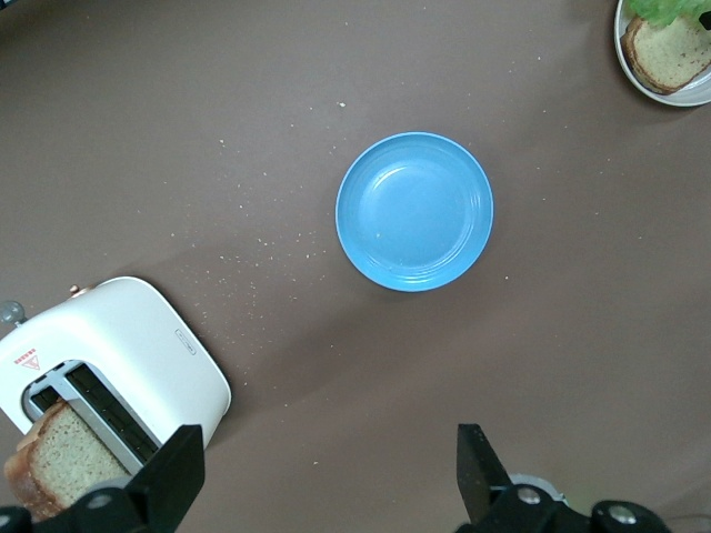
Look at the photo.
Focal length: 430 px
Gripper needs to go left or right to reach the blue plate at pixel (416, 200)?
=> right
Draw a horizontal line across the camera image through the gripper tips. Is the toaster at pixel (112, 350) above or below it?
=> above
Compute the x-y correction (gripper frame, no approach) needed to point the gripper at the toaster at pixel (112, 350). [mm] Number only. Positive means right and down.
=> (-230, 37)
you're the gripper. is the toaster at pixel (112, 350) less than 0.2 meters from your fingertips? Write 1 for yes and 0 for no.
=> 0
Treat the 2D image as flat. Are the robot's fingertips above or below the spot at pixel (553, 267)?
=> below
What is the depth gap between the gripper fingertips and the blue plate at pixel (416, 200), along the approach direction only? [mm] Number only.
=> 398
